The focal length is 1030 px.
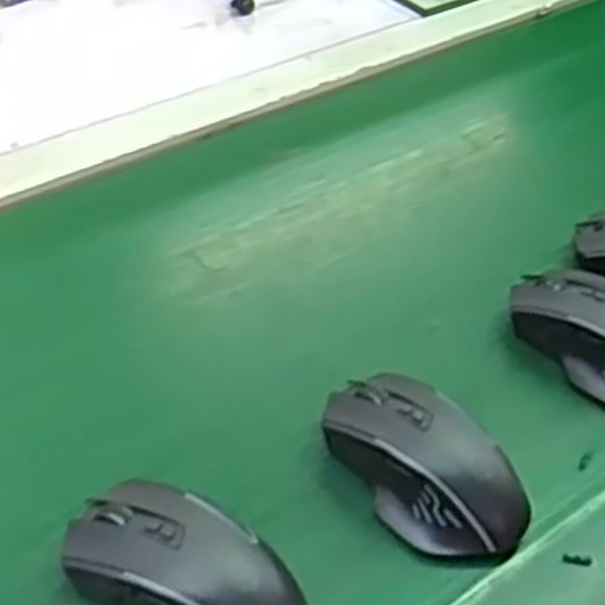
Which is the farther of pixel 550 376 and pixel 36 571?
pixel 550 376

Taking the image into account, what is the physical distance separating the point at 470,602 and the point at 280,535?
101mm

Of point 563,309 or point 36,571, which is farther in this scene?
point 563,309

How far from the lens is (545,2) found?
3.213 feet

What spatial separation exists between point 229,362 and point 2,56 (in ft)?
1.296

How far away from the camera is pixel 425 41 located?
89.9 cm

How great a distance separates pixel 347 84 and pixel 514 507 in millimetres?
433

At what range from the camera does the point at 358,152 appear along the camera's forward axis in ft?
2.606

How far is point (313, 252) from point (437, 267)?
8.3cm

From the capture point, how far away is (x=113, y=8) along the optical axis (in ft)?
3.074

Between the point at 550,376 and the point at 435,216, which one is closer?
the point at 550,376

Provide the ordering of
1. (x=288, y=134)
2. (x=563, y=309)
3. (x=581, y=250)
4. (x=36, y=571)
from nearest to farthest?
(x=36, y=571) < (x=563, y=309) < (x=581, y=250) < (x=288, y=134)

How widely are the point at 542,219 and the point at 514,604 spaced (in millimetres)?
321

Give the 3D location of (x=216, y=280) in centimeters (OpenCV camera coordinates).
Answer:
(-5.6, -1.6, 67.3)

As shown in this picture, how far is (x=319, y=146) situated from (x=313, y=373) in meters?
0.244

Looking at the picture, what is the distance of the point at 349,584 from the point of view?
0.510 meters

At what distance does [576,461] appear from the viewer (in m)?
0.582

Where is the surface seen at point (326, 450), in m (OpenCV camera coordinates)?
(0.013, 0.078, 0.571)

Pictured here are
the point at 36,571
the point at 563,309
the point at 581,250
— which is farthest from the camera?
the point at 581,250

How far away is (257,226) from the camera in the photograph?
2.311ft

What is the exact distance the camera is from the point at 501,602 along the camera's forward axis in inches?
19.79

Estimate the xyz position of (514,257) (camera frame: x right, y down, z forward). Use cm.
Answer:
(14.1, -3.1, 69.2)

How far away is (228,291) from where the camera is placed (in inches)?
26.12
